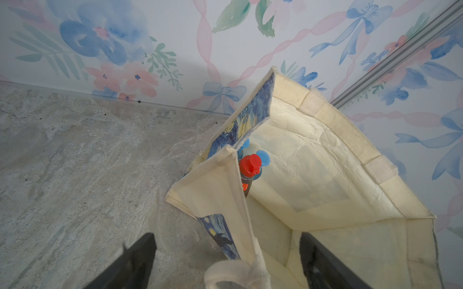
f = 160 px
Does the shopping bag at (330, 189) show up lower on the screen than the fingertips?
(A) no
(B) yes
(A) no
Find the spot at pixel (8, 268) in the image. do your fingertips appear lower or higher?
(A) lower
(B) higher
(B) higher
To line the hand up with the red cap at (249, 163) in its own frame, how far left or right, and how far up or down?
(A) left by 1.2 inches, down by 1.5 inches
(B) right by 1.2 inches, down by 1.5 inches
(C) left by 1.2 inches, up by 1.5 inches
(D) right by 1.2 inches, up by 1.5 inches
(B) right by 1.2 inches, down by 1.5 inches
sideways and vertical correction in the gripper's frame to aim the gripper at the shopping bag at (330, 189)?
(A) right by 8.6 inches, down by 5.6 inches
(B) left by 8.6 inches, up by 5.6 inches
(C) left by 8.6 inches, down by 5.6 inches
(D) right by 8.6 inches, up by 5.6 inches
(A) right by 8.6 inches, down by 5.6 inches
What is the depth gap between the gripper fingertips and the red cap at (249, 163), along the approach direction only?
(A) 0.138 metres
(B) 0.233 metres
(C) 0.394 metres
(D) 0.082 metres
(A) 0.138 metres
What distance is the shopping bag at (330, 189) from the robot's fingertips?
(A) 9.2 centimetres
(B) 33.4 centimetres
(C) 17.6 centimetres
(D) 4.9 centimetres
(B) 33.4 centimetres
